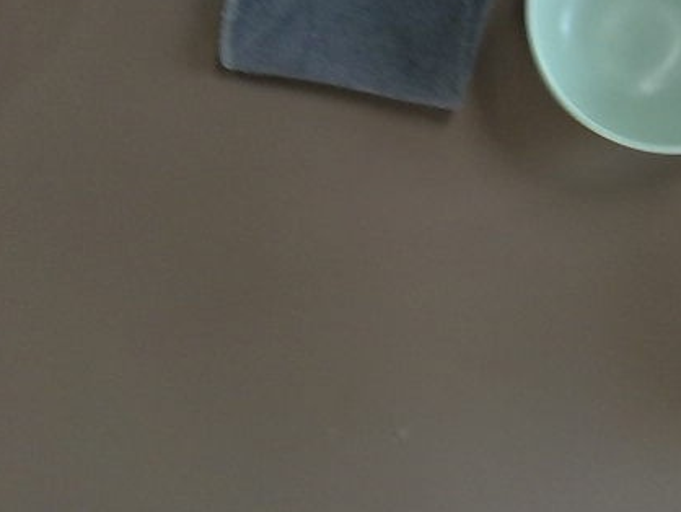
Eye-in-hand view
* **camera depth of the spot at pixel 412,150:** 382 mm
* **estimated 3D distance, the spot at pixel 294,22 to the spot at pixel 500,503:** 266 mm
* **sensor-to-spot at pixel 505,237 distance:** 383 mm
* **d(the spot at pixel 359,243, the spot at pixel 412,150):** 55 mm
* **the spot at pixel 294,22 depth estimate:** 371 mm
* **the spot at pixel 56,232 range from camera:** 392 mm
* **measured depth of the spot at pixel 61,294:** 394 mm
